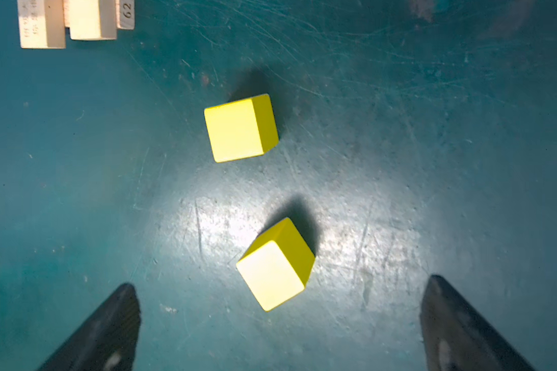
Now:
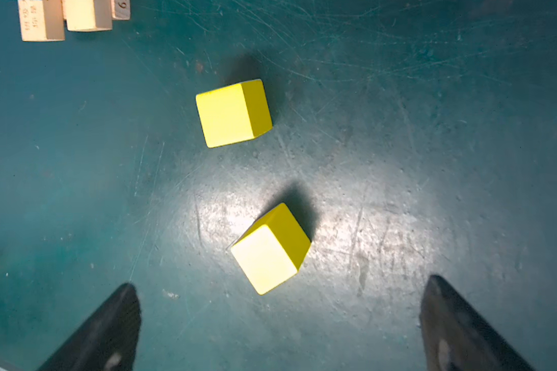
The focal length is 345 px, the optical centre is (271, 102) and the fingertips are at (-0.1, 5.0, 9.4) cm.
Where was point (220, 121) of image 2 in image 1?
[228, 136]
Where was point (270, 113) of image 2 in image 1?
[277, 128]
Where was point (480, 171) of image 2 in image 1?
[484, 190]
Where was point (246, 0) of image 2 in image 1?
[255, 14]
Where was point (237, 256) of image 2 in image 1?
[242, 271]
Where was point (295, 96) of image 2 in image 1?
[303, 111]
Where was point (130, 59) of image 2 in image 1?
[134, 70]
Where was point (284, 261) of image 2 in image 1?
[291, 277]
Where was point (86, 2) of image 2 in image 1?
[91, 11]
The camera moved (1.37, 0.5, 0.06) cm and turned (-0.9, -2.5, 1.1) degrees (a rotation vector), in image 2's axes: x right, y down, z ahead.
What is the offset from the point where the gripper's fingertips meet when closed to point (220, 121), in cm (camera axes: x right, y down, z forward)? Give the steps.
Match in image 1: (228, 136)
Lens distortion: small
With the camera's turn undone = (228, 136) rotated by (0.9, 2.5, -1.1) degrees = (244, 131)
Shift in x = 244 - 220 = 24 px
Pixels from centre = 244 - 271 = -27 px
Depth = (focal length × move right - pixels from centre × move ahead) / shift = (345 × 1.37 - (-27) × 0.06) / 24 = (472.65 - (-1.62)) / 24 = 474.27 / 24 = 19.8 cm
Right of the camera = (x - centre x) × depth / focal length = (220 - 271) × 19.8 / 345 = -2.9 cm
Down from the camera = (y - centre y) × depth / focal length = (121 - 102) × 19.8 / 345 = 1.1 cm
From the fingertips = (right, down, depth) - fingertips = (-2.9, 1.1, 19.8) - (-0.1, 5.0, 9.4) = (-2.8, -3.9, 10.4) cm
If I closed now, would that point be between the fingertips? no
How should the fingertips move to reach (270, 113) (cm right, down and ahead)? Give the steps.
Match in image 1: (277, 128)
Lens distortion: small
With the camera's turn undone = (277, 128) rotated by (0.9, 2.5, -1.1) degrees = (293, 122)
Shift in x = 293 - 270 = 23 px
Pixels from centre = 293 - 271 = 22 px
Depth = (focal length × move right - pixels from centre × move ahead) / shift = (345 × 1.37 - 22 × 0.06) / 23 = (472.65 - 1.32) / 23 = 471.33 / 23 = 20.5 cm
Right of the camera = (x - centre x) × depth / focal length = (270 - 271) × 20.5 / 345 = -0.1 cm
Down from the camera = (y - centre y) × depth / focal length = (113 - 102) × 20.5 / 345 = 0.7 cm
From the fingertips = (right, down, depth) - fingertips = (-0.1, 0.7, 20.5) - (-0.1, 5.0, 9.4) = (0.0, -4.3, 11.1) cm
If I closed now, would that point be between the fingertips? no
